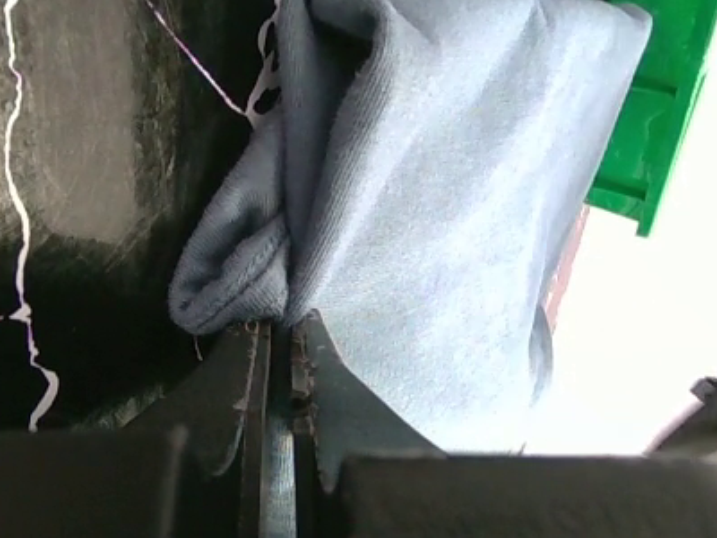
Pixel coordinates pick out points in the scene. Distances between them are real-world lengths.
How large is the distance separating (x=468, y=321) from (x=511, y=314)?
33 millimetres

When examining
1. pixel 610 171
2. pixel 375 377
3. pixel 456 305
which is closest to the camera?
pixel 375 377

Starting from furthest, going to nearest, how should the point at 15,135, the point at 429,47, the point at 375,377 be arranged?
the point at 375,377
the point at 429,47
the point at 15,135

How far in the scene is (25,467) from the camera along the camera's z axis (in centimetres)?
3.2

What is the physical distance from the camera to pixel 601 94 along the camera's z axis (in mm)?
260

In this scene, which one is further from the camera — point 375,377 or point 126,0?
point 375,377

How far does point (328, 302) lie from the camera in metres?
0.151

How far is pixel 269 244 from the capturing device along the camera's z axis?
129 mm

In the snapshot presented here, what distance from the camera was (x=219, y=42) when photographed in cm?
11.3

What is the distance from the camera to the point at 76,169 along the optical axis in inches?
3.71

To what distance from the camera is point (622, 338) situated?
0.859 metres

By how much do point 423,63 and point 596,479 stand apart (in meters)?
0.118

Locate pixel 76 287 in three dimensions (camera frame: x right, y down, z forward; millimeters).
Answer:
(-43, 3, 102)

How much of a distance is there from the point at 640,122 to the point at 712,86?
0.276 meters

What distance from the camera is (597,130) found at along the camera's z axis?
0.278 meters

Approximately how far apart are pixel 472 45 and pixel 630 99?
0.360 metres

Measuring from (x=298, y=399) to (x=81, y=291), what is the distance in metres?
0.038

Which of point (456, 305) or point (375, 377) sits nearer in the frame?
point (375, 377)

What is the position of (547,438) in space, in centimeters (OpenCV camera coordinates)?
(25.0, 22.5, 97.4)

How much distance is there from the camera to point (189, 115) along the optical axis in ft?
0.369

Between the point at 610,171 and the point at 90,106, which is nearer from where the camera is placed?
the point at 90,106

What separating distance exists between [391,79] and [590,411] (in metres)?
0.872

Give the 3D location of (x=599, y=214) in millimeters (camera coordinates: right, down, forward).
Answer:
(266, -62, 801)
